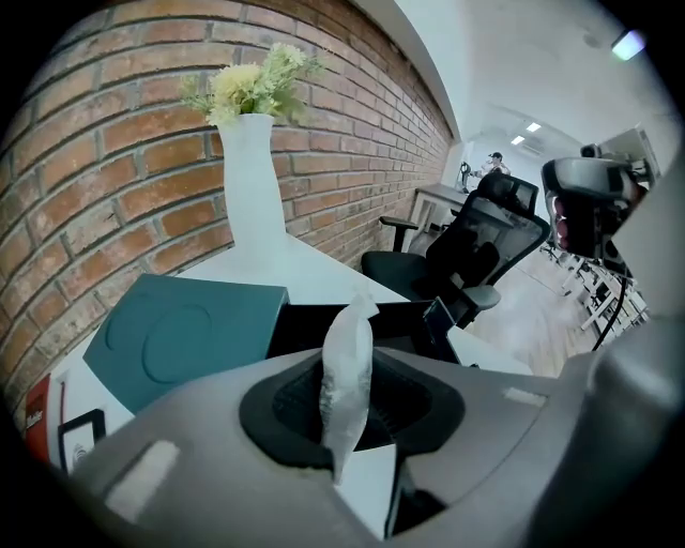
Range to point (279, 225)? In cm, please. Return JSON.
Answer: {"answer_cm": 25.5}
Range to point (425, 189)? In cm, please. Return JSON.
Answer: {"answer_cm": 116.7}
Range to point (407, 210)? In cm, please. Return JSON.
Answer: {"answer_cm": 122.3}
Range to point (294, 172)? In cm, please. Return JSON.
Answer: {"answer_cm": 36.7}
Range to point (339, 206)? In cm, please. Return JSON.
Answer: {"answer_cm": 57.1}
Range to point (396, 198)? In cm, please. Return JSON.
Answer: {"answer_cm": 94.6}
